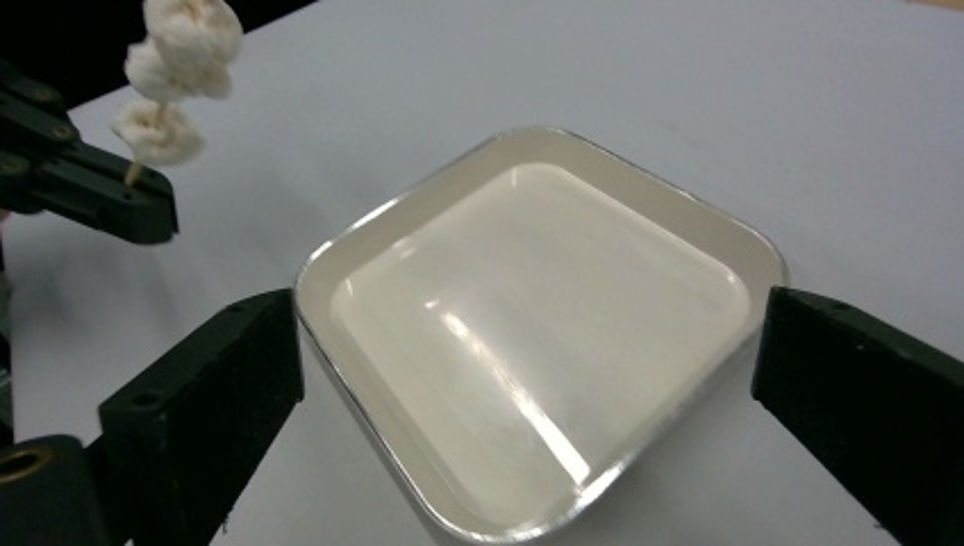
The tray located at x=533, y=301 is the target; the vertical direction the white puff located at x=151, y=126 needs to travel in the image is down.
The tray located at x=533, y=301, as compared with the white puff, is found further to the right in the image.
